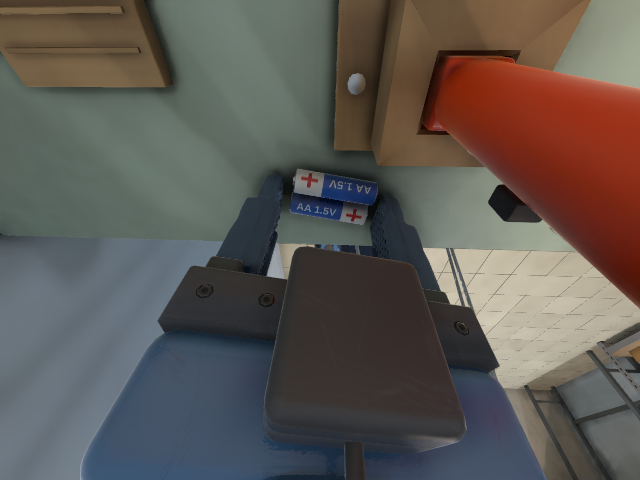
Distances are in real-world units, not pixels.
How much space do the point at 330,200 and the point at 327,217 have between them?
0.01 meters

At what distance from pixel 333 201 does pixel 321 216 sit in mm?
12

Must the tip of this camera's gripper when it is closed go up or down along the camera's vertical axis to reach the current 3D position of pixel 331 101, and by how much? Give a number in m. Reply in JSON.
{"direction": "up", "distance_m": 0.045}

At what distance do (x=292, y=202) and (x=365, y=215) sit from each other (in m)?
0.05

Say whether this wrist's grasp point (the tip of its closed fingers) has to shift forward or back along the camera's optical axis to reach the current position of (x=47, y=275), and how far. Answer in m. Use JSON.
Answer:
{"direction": "forward", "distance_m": 0.076}

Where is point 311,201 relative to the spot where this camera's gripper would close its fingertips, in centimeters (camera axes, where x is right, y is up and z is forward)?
(-1.2, -0.1, -1.1)

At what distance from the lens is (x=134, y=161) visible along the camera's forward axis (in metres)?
0.14

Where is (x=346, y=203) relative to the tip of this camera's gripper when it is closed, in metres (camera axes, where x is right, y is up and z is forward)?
(0.010, -0.001, -0.008)

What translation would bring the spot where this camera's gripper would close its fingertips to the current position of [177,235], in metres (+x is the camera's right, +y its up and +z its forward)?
(-0.120, -0.021, 0.029)

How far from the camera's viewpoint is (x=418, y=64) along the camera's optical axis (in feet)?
0.25

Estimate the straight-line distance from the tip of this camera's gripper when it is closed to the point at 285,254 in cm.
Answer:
121.8

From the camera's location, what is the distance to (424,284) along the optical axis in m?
0.10

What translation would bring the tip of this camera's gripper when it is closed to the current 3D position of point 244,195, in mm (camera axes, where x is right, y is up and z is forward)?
(-57, 6, 1)

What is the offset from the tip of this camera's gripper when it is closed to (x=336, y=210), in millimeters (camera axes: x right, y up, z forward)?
(4, -6, -10)

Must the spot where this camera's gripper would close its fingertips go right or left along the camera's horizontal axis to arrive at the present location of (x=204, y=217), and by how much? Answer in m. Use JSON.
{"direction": "left", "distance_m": 0.092}

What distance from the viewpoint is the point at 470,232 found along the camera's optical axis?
0.556ft

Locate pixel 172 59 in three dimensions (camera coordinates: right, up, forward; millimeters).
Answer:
(-69, 84, 109)

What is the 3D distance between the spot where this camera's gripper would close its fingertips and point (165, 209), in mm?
119

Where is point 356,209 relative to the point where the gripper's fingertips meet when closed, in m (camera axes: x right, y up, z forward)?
(0.017, -0.005, -0.009)

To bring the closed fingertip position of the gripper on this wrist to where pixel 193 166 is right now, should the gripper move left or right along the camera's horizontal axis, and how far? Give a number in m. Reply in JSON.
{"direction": "left", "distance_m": 0.085}
